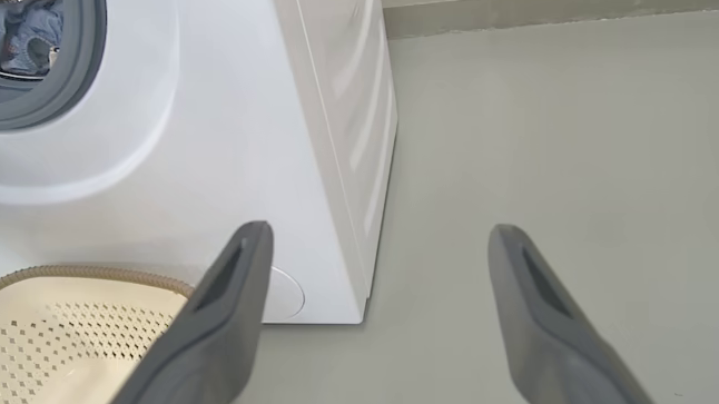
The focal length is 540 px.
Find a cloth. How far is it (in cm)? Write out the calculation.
Location: (10, 31)
Opposite edges: (10, 3), (17, 74)
Apparent span = sqrt((17 - 10)**2 + (74 - 3)**2) = 71 px
Actual span ~ 7.0 cm
Distance = focal length * actual span / apparent span = 540 * 7.0 / 71 = 53.2 cm
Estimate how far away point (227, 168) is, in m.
0.460
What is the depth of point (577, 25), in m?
1.083
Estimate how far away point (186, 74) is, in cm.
41.0
